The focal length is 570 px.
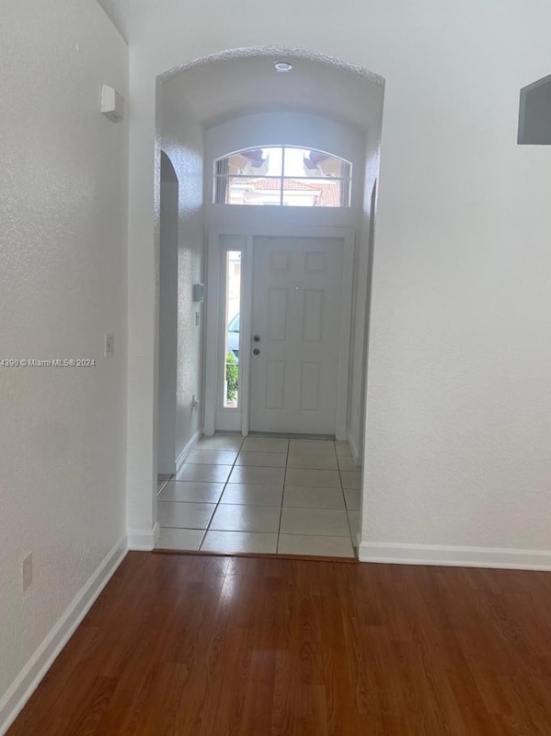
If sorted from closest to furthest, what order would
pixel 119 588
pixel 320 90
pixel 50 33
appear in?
pixel 50 33, pixel 119 588, pixel 320 90

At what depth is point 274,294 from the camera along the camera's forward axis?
18.2 feet

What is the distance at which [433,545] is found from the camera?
9.70 ft

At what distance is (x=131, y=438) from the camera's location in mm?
2974

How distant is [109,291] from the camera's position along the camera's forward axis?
2.60 m

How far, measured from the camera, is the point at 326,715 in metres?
1.88

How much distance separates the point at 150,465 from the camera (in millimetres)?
2994

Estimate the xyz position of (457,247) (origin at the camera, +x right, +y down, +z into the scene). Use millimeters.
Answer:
(892, -591, 2804)

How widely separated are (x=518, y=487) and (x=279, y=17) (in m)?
2.59

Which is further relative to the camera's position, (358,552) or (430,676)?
(358,552)

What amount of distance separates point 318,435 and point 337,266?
1.65m

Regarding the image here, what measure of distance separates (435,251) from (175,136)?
2.10 m

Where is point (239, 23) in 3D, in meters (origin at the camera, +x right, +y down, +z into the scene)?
(-0.17, -1.65, 2.73)

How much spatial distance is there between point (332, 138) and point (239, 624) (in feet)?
13.9

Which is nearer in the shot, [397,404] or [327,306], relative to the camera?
[397,404]

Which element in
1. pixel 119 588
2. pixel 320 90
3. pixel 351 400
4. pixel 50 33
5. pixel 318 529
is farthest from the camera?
pixel 351 400

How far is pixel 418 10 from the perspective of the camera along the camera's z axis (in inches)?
106

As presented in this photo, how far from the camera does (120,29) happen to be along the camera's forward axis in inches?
108

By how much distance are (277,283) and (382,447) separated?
9.55 ft

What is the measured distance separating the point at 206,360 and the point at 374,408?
114 inches

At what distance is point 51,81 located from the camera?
6.31 ft

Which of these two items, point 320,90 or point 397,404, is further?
point 320,90

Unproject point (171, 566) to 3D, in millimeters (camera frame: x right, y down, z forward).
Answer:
(-519, 991, 2852)
